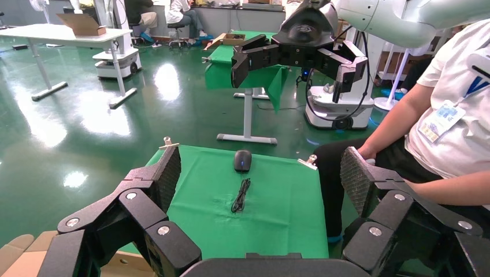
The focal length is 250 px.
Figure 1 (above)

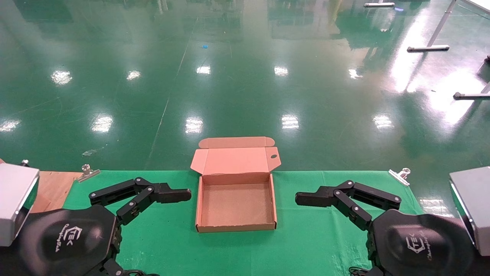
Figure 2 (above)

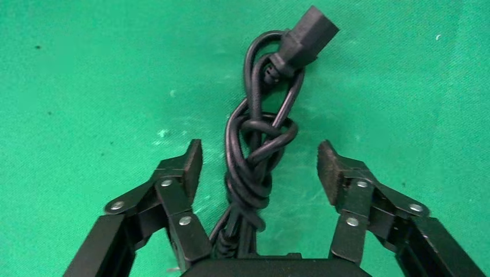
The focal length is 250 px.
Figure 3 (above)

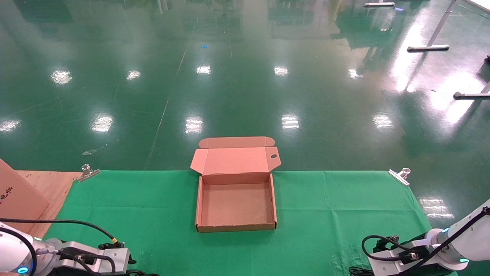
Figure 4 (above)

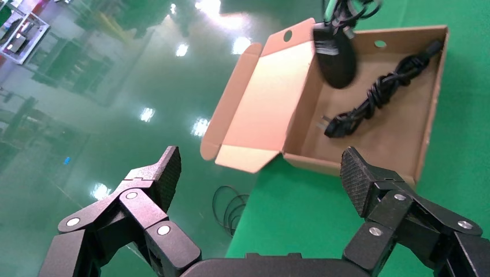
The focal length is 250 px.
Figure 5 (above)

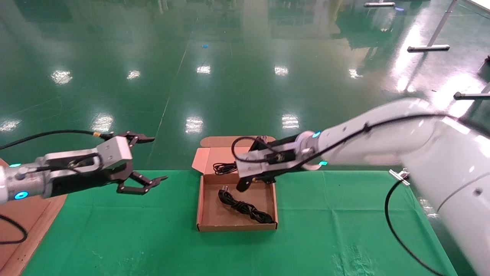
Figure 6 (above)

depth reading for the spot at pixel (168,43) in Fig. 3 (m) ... 0.18
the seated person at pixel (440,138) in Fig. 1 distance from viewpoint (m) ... 0.64
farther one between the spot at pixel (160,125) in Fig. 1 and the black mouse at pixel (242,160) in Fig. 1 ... spot at pixel (160,125) in Fig. 1
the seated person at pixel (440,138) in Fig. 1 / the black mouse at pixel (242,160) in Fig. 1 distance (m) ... 0.56
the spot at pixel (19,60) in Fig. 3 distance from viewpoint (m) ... 0.18
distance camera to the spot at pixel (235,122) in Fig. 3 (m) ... 0.16
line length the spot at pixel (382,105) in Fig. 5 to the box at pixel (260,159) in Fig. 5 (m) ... 0.21
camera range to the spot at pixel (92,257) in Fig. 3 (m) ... 0.08
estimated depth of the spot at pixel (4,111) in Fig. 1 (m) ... 2.67
